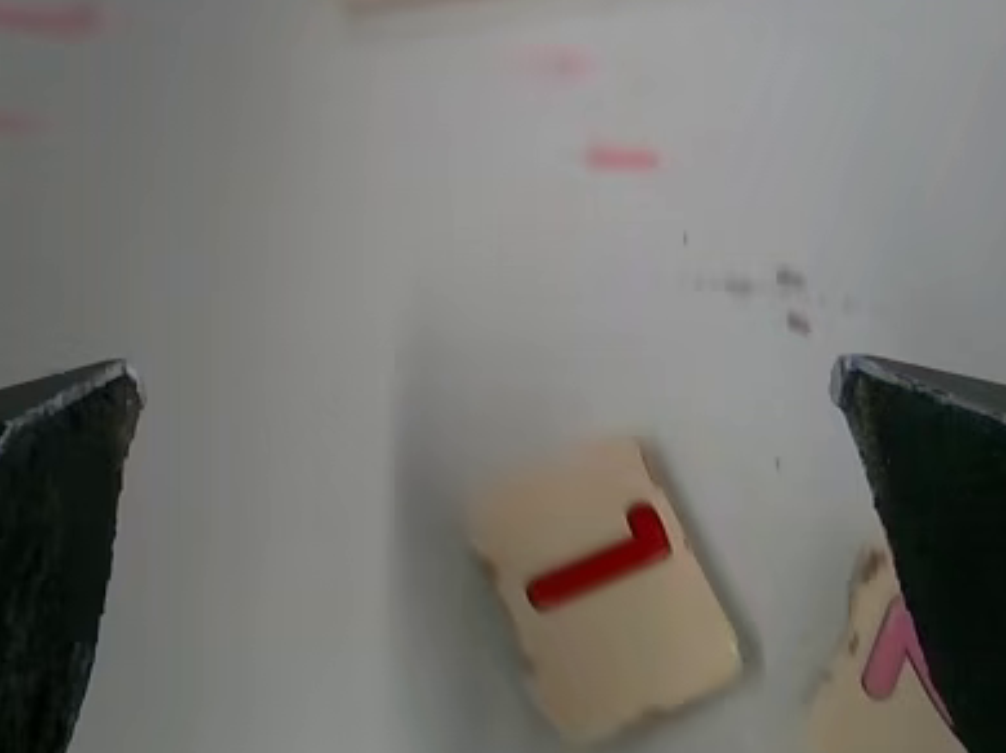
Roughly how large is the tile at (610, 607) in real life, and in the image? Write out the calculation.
Actual size: about 3.6 cm
Edge pixels: (549, 464), (655, 714)
Apparent size = sqrt((655 - 549)^2 + (714 - 464)^2) = 272 px
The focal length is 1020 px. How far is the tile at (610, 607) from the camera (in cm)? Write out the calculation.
Depth = focal length * actual size / apparent size = 1020 * 3.6 / 272 = 13.5 cm
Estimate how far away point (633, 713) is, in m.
0.13
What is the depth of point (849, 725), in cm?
13.3
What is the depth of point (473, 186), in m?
0.16
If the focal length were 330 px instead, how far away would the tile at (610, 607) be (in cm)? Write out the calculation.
Depth = focal length * actual size / apparent size = 330 * 3.6 / 272 = 4.4 cm
